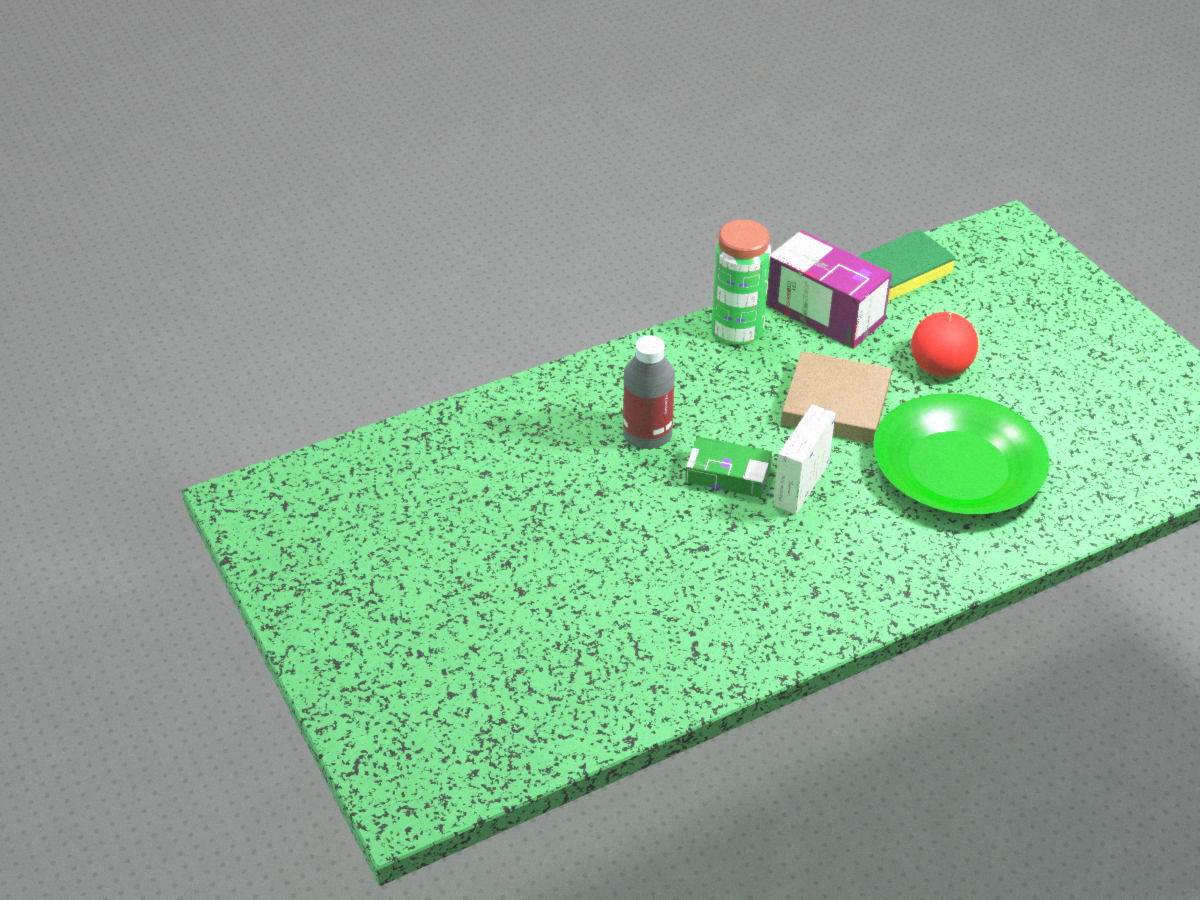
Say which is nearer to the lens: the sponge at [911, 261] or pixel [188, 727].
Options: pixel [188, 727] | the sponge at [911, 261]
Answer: the sponge at [911, 261]
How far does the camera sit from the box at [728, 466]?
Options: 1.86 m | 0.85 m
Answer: 1.86 m
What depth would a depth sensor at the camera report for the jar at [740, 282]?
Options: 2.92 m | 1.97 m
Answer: 1.97 m
